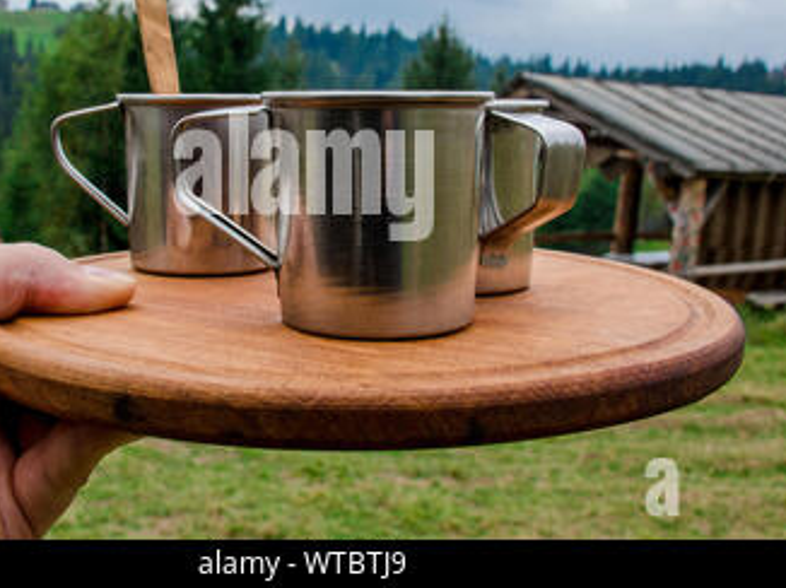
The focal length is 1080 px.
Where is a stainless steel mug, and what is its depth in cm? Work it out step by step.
Location: (370, 208)
Edge pixels: (307, 92), (435, 333)
Span in the image = sqrt((435 - 307)**2 + (333 - 92)**2) = 273 px
Real span ~ 9.5 cm
Depth = focal length * real span / span in the image = 1080 * 9.5 / 273 = 37.6 cm
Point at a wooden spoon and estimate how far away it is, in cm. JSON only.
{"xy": [150, 3], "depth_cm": 49.8}
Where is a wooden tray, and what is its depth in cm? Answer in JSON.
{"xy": [353, 381], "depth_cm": 34.0}
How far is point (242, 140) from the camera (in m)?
0.474
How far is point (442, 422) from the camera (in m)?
0.333
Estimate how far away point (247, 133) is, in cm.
47.6
